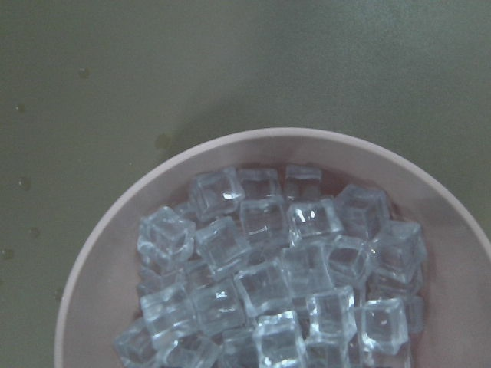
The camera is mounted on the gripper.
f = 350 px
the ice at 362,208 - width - 3 cm.
